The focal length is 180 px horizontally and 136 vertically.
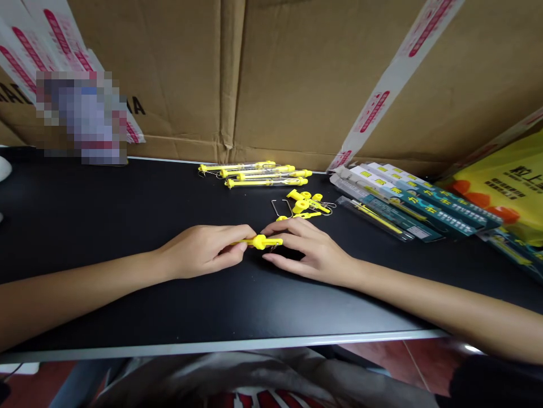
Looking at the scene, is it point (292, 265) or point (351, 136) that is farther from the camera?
point (351, 136)

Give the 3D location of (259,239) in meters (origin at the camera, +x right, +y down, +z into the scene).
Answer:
(-0.014, 0.053, 0.208)

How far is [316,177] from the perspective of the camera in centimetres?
45.8

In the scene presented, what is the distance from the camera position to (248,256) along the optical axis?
0.785 feet

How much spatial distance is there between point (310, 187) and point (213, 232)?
309 millimetres

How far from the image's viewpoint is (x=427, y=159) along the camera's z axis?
1.585 ft

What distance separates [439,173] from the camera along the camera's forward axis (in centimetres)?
53.1

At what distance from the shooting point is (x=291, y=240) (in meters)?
0.221

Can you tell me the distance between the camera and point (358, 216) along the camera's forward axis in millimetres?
365

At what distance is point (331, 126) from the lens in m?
0.373

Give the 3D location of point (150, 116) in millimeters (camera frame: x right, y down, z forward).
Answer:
(-208, -200, 300)

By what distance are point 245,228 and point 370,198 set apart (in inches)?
11.60

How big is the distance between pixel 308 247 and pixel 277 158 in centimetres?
28.9

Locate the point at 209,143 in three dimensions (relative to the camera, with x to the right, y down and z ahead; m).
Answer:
(-0.126, -0.160, 0.363)

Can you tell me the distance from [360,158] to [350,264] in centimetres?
33.2

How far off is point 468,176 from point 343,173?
26.4 cm

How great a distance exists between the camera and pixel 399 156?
46.5 centimetres

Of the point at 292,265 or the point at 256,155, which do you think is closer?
the point at 292,265

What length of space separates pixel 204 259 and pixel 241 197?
7.16 inches

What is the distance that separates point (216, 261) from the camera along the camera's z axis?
7.42 inches
